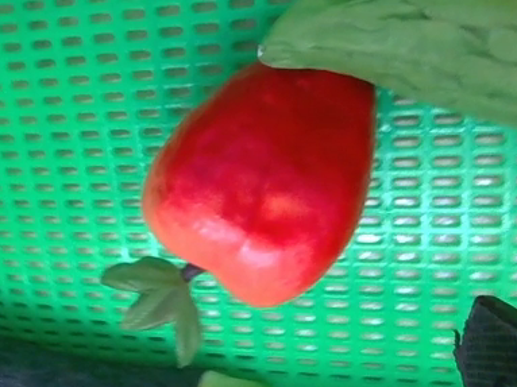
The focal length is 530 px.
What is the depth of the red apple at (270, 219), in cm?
13.5
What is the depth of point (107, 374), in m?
0.200
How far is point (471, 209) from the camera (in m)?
0.163
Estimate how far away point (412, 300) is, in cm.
17.7
